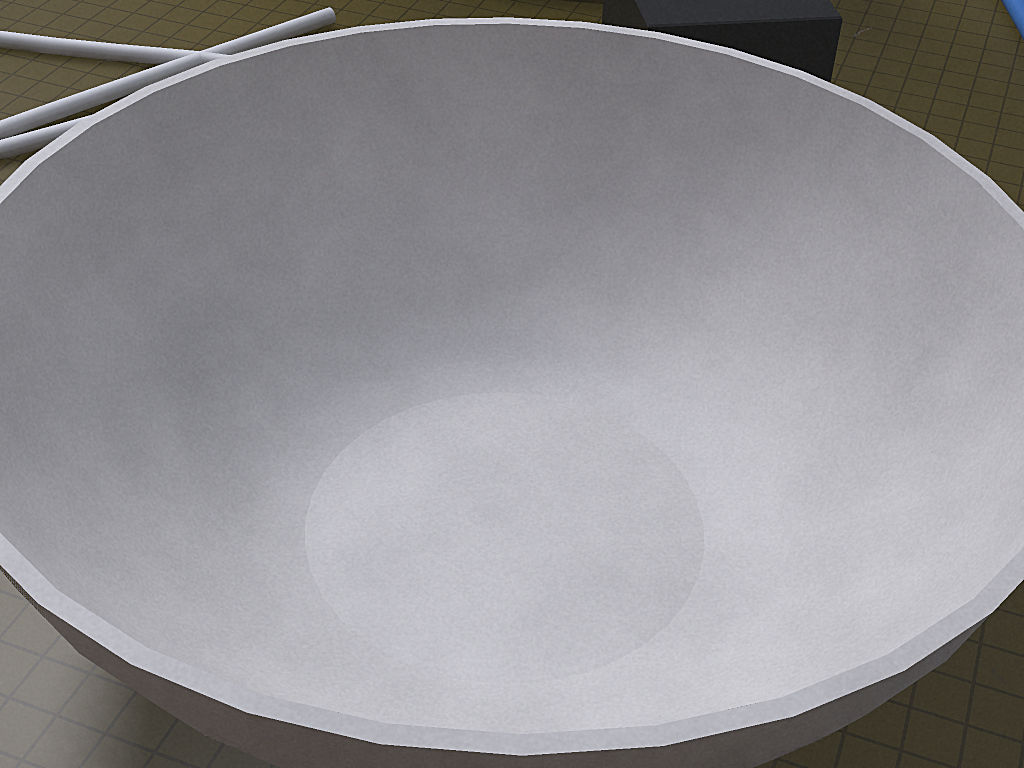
Depth estimate for the bowl located at (509,398), please. Tell me briefly. About 30.6 cm from the camera.
Check if point (609,675) is closer to camera than point (604,382). Yep.
What is the Euclidean distance between point (1013,183) and the bowl located at (509,398)? Tell me briefly. Just about 17.0 cm.
